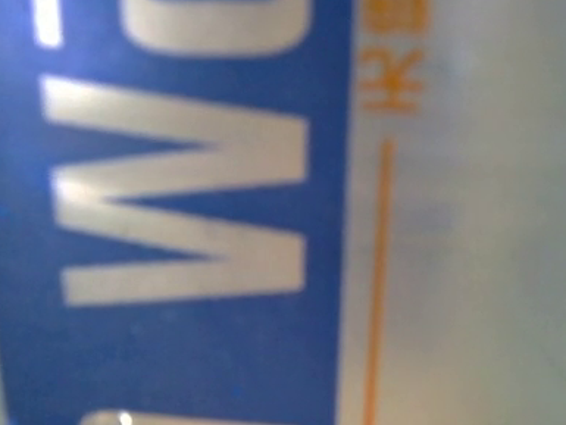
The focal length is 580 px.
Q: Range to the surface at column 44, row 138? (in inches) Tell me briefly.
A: 2.0 in from the camera.
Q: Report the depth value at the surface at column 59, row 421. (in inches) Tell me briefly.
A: It's roughly 2.1 in from the lens.
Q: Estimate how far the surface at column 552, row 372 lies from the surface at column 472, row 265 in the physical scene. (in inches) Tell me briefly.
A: Around 0.5 in, point to point.
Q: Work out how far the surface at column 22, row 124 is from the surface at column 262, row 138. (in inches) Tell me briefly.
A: About 0.8 in apart.
